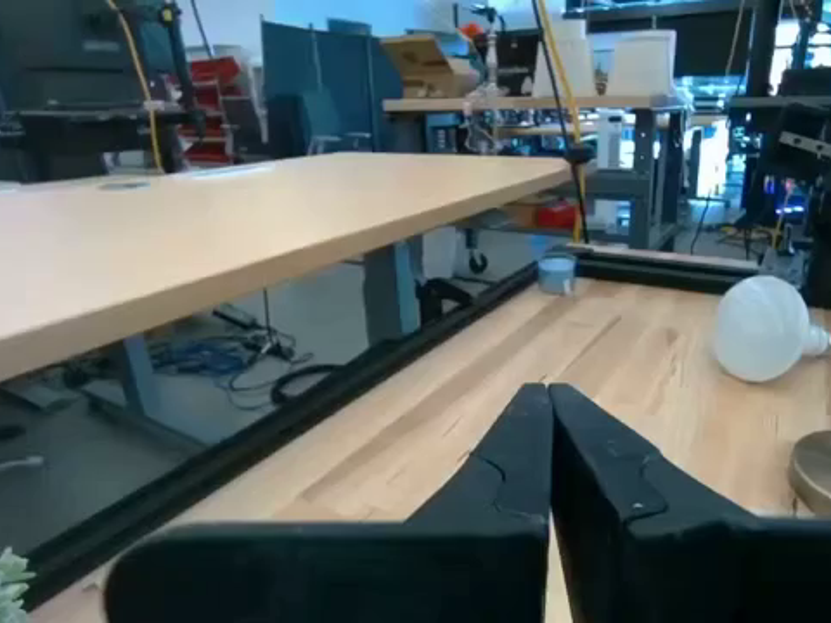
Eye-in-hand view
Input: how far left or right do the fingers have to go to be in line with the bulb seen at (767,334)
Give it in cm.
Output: Right 22.0 cm
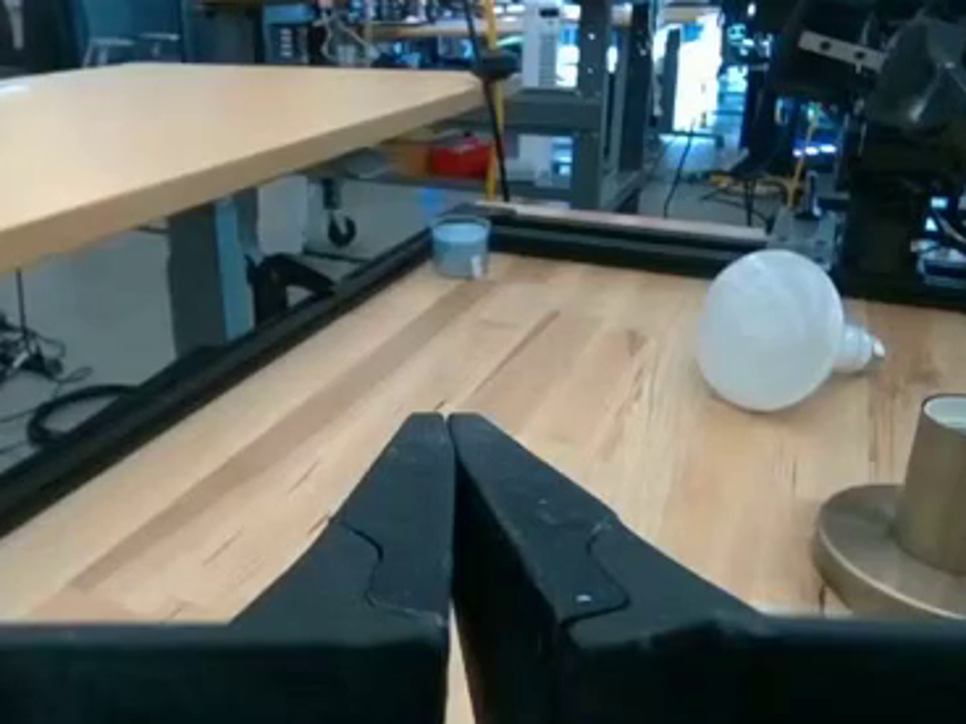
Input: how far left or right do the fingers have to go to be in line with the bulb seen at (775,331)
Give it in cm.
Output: Right 21.7 cm
